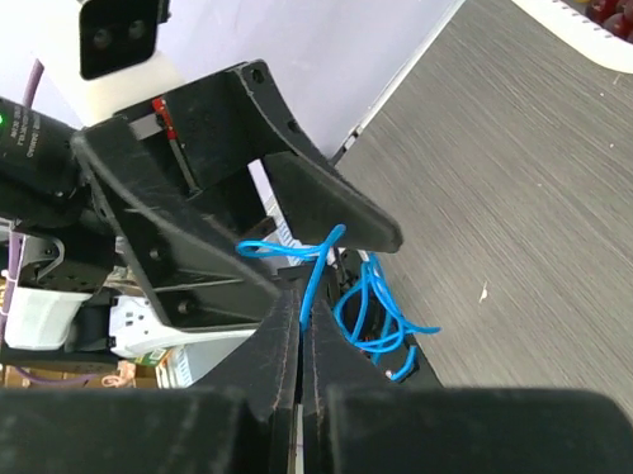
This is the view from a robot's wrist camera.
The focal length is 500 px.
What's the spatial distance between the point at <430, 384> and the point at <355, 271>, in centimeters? 16.8cm.
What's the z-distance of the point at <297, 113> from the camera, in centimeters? 76.6cm.
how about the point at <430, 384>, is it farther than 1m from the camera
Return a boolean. False
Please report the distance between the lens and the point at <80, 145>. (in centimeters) 19.7cm.
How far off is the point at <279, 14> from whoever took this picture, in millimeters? 648mm.
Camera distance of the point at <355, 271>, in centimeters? 64.3cm.
